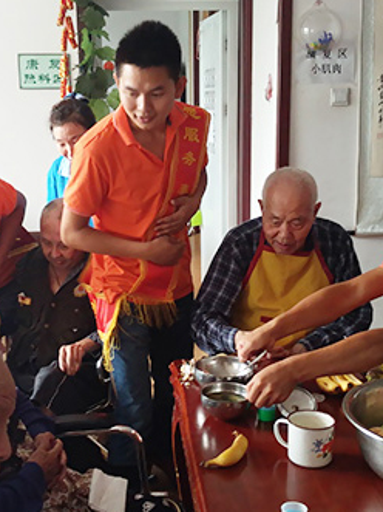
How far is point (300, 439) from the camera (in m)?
1.134
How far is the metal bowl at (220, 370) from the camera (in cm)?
154.7
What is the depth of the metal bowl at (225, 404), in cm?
135.5
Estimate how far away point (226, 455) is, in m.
1.164
